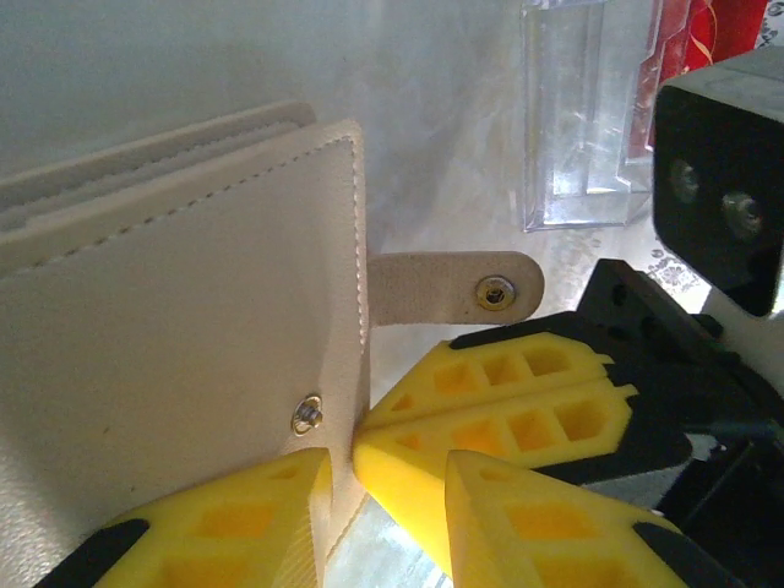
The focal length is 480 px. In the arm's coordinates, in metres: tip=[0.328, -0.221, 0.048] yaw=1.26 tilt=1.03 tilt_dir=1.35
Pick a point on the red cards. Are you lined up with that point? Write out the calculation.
Red cards: at (704, 31)
Spot straight below the gripper: (314, 442)
Gap right in the image ~ 0.231 m
Gap up in the image ~ 0.101 m
Image right, in the arm's axes = (cos(yaw), sin(yaw)) = (cos(1.26), sin(1.26)) = (0.306, 0.952)
Image up, in the arm's axes = (-sin(yaw), cos(yaw)) = (-0.952, 0.306)
Move = gap right * image right + gap up * image up = 0.231 * (0.306, 0.952) + 0.101 * (-0.952, 0.306) = (-0.025, 0.251) m
Target = tip + move = (0.328, -0.221) + (-0.025, 0.251) = (0.303, 0.030) m
Length of the move = sqrt((-0.025)**2 + 0.251**2) = 0.252 m
Lined up (within 0.02 m)? 0.252 >= 0.02, so no
